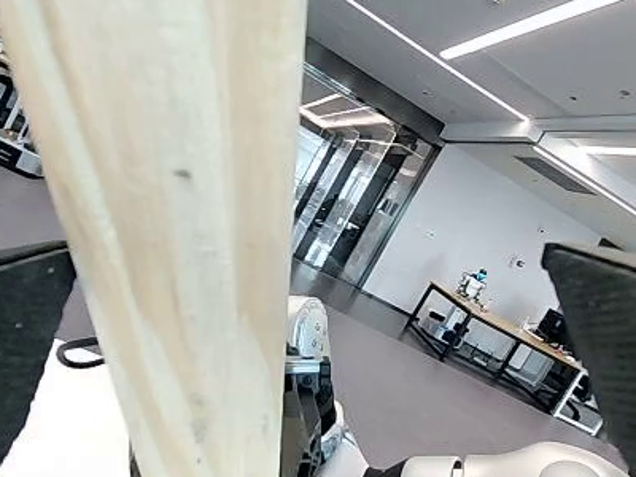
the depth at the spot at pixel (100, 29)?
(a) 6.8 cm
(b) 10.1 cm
a
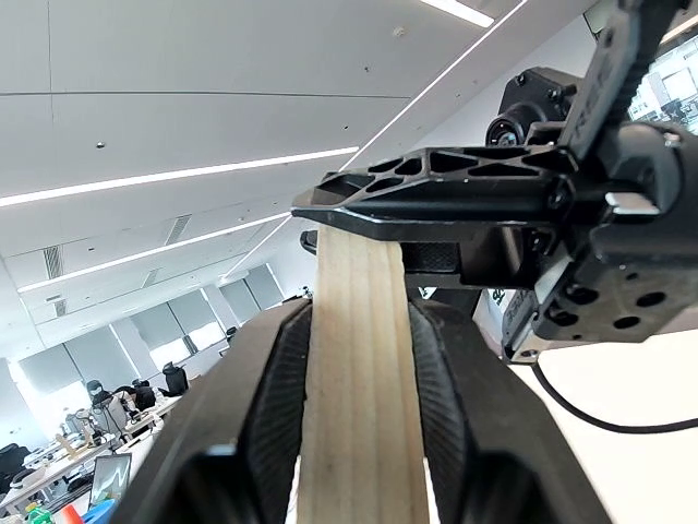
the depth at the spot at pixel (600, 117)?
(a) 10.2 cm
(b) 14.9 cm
a
